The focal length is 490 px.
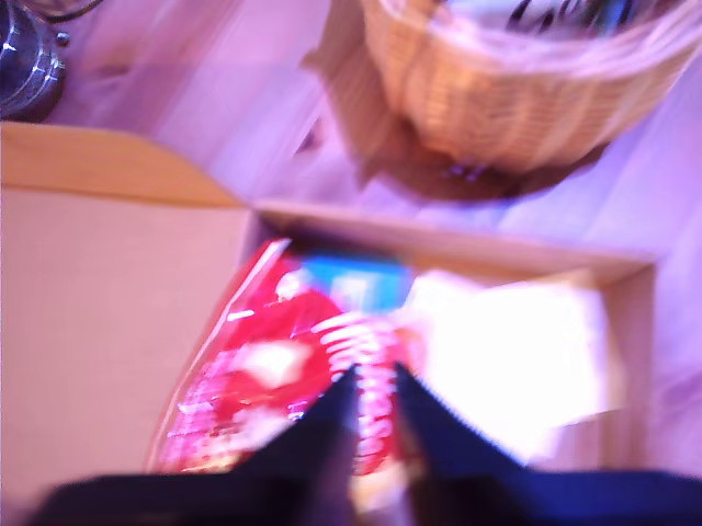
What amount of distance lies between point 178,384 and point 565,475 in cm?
21.8

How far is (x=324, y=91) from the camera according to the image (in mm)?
339

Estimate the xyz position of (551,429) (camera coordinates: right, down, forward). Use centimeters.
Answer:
(10.8, 9.0, 28.1)

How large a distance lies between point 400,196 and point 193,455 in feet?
0.627

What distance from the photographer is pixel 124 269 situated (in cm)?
25.3

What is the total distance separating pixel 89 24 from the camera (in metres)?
0.367

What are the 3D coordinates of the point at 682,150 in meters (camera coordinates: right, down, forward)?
(0.198, -0.072, 0.304)

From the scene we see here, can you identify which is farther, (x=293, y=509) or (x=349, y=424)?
(x=349, y=424)

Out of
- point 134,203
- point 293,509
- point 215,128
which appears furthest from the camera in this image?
point 215,128

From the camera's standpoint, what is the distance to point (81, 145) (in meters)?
0.224

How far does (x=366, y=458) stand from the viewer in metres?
0.249

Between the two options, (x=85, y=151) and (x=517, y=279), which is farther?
(x=517, y=279)

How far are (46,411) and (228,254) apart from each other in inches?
4.61

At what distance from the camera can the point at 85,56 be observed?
0.363 m

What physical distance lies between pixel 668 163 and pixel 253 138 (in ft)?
0.864

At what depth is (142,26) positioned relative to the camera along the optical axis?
363 mm

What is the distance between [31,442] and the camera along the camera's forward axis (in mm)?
243
